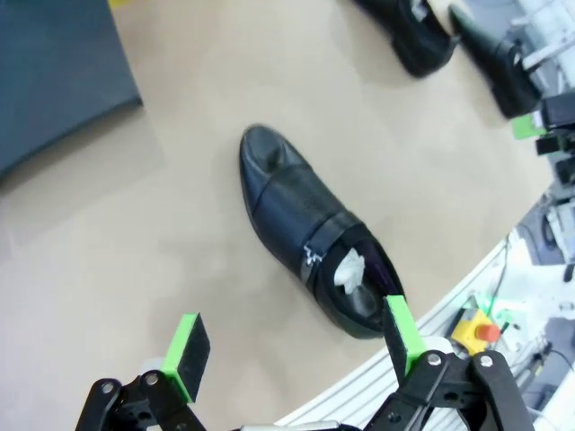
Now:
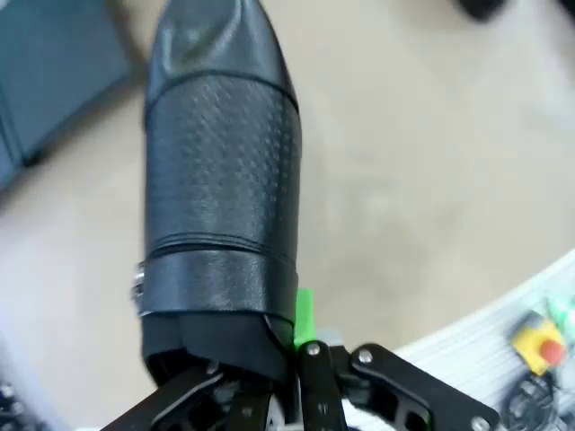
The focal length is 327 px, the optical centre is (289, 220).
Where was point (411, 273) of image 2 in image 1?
hidden
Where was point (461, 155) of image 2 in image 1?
[409, 183]
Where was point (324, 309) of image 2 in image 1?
[319, 324]
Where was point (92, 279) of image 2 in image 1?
[65, 329]
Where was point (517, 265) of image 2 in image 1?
[459, 265]
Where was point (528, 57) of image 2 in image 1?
[450, 103]
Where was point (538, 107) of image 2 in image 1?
[459, 142]
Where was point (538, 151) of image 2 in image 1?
[462, 176]
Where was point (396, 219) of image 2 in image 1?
hidden
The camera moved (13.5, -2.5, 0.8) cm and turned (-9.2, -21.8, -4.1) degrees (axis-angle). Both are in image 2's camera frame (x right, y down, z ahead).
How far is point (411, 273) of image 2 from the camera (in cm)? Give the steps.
Same point in image 1: hidden, so can't triangulate
Depth ≈ 34.3 cm
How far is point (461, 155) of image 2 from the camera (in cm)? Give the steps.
Same point in image 1: (409, 183)
Lens distortion: too large to triangulate
Depth ≈ 33.0 cm
